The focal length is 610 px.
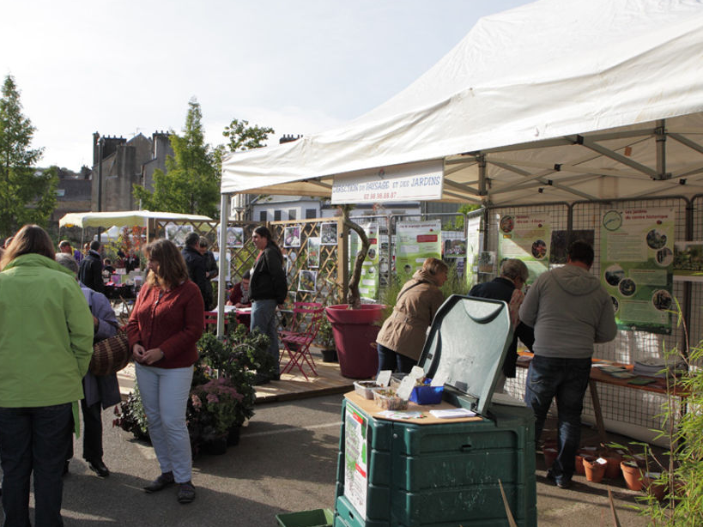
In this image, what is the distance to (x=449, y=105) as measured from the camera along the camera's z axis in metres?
3.95

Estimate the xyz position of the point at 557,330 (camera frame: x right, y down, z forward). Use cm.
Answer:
(141, 46, 429)

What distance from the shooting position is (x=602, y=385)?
5.64 m

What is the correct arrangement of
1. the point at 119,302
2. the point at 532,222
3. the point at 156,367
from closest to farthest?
the point at 156,367 < the point at 532,222 < the point at 119,302

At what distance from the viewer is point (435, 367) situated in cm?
314

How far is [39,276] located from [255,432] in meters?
2.91

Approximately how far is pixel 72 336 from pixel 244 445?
7.71 ft

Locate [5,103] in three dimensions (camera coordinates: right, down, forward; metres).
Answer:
(-15.51, -7.18, 26.67)

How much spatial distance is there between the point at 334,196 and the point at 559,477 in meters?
2.72

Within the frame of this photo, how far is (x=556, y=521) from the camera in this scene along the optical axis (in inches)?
150

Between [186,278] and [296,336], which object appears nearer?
[186,278]

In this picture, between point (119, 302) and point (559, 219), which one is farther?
point (119, 302)

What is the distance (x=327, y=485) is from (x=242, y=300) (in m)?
4.81

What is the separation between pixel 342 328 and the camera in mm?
7279

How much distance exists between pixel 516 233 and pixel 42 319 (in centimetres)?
528

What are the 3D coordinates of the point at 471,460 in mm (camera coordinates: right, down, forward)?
(491, 809, 2536)

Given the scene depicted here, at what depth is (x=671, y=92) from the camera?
279cm

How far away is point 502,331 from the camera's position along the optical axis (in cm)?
267

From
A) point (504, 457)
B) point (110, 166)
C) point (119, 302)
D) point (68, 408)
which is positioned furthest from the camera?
point (110, 166)

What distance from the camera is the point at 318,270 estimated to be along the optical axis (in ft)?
34.1

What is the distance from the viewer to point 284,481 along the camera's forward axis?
433 centimetres

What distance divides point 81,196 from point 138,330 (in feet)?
189

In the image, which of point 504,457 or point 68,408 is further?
point 68,408
